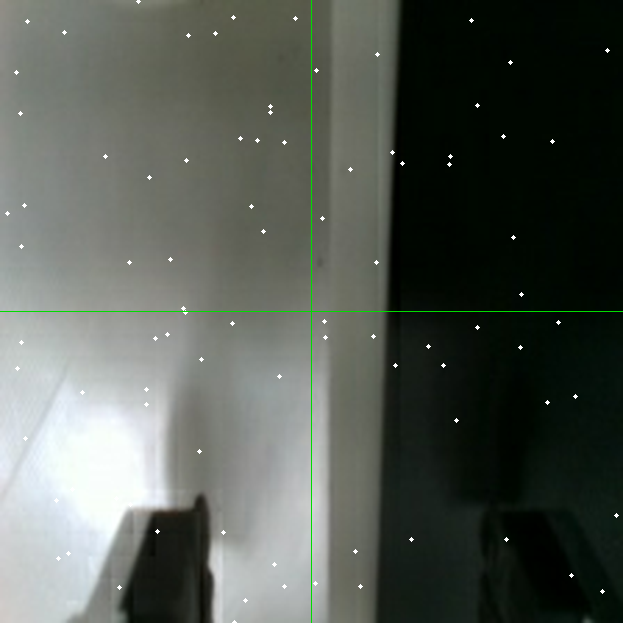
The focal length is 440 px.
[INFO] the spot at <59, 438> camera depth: 10.0 cm
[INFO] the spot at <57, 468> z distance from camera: 10.2 cm
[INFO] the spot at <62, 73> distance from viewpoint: 8.4 cm
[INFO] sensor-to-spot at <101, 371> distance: 9.7 cm
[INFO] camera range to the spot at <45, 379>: 9.8 cm
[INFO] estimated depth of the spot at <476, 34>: 8.2 cm
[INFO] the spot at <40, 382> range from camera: 9.8 cm
